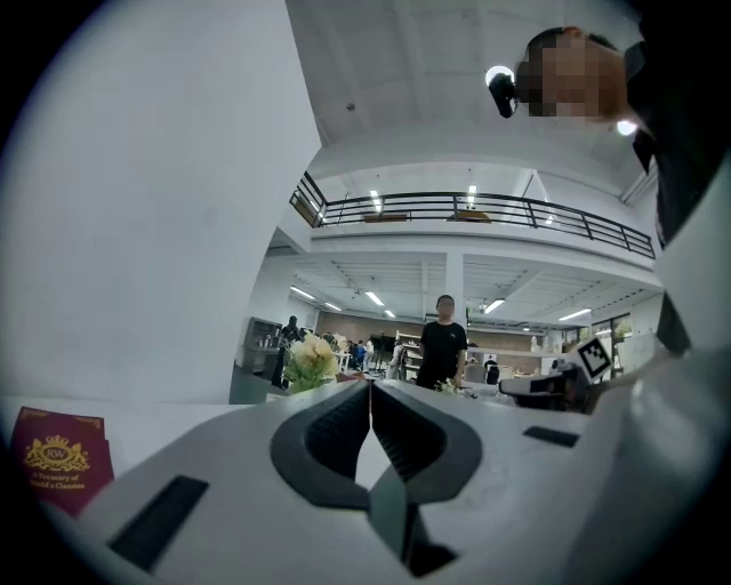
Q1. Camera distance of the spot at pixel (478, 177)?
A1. 4.21 m.

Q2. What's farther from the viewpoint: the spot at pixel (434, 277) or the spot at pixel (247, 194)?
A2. The spot at pixel (434, 277).

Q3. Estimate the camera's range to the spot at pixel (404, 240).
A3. 2.41 m.

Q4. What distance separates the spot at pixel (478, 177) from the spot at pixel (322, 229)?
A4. 5.07 m.

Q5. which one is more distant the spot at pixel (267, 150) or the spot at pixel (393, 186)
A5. The spot at pixel (393, 186).

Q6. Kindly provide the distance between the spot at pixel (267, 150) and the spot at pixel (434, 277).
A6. 3.46 m.

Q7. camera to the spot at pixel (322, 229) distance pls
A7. 2.92 m.

